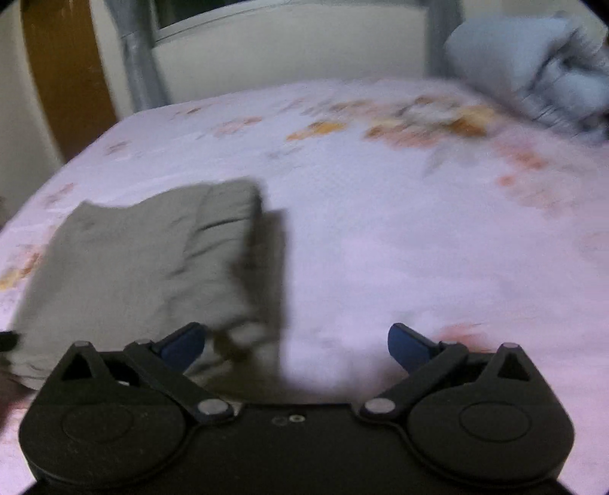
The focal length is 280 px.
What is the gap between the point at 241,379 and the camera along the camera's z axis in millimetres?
170

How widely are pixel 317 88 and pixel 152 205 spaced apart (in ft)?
2.357

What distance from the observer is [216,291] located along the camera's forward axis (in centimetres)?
16.8

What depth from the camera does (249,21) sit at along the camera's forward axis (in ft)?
3.637

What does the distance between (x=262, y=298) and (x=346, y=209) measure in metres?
0.138

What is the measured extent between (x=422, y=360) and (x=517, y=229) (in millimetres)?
245

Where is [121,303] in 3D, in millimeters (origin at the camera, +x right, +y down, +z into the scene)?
(-136, 32, 185)

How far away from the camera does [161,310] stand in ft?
0.561

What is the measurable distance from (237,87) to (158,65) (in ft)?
1.789

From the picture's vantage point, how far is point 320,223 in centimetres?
28.4

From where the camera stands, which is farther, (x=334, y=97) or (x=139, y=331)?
(x=334, y=97)

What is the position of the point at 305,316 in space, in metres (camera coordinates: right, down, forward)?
(0.004, 0.040, 0.206)

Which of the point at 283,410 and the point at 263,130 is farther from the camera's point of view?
the point at 263,130

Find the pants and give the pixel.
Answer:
(133, 259)

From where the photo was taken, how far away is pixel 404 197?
297mm

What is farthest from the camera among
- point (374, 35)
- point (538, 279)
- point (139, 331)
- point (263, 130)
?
point (374, 35)

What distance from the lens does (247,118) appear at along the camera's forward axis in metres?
0.607

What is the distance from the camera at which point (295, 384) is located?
0.552 ft
